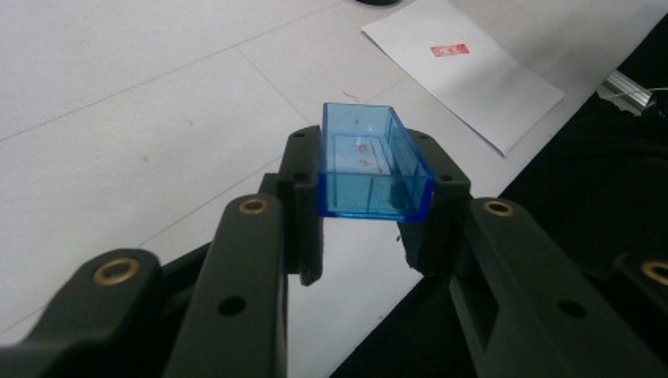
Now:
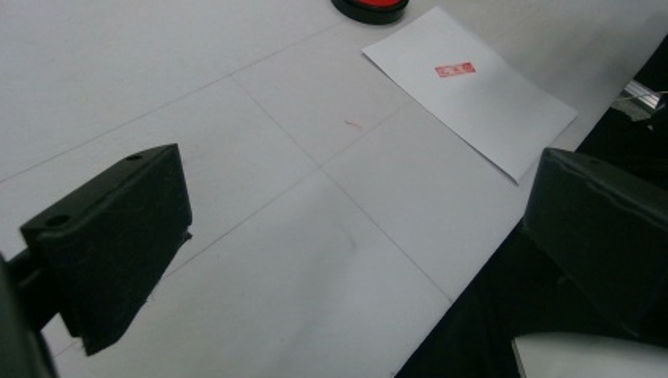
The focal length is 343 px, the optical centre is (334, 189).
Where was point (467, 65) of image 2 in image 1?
[461, 46]
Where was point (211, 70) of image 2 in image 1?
[218, 40]
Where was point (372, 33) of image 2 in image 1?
[372, 13]
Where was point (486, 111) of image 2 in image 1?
[477, 89]
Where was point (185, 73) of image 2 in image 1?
[192, 42]
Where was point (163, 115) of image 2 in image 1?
[171, 80]
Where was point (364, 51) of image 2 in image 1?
[364, 29]
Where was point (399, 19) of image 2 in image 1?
[398, 1]
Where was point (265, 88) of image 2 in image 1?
[268, 59]
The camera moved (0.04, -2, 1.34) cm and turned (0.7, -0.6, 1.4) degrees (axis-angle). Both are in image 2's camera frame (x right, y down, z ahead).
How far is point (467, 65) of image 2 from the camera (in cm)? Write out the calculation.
Same point in image 1: (461, 46)
Lens distortion: small
Corrected for the turn = (461, 46) rotated by (-0.7, 0.6, -1.4) degrees = (461, 47)
Disparity in y = 47 − 65 = -18 px
Pixels from centre = 47 − 189 = -142 px
Depth = (focal length × move down − pixels from centre × move ahead) ÷ disparity = (343 × (-2) − (-142) × 1.34) ÷ (-18) = (-686 − (-190.28)) ÷ (-18) = -495.72 ÷ (-18) = 27.5 cm
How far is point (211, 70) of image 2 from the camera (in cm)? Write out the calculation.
Same point in image 1: (218, 40)
Lens distortion: small
Corrected for the turn = (218, 40) rotated by (-0.7, 0.6, -1.4) degrees = (219, 48)
Disparity in y = 48 − 70 = -22 px
Pixels from centre = 48 − 189 = -141 px
Depth = (focal length × move down − pixels from centre × move ahead) ÷ disparity = (343 × (-2) − (-141) × 1.34) ÷ (-22) = (-686 − (-188.94)) ÷ (-22) = -497.06 ÷ (-22) = 22.6 cm
